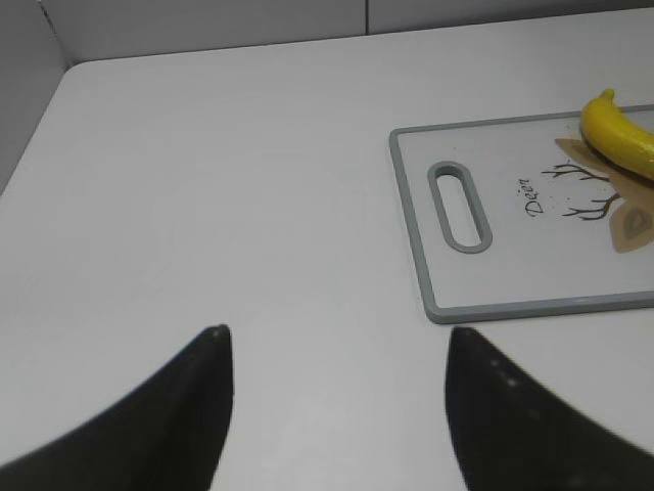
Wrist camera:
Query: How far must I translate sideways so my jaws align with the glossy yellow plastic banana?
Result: right: 25 centimeters
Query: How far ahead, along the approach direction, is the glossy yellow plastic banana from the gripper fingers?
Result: 34 centimeters
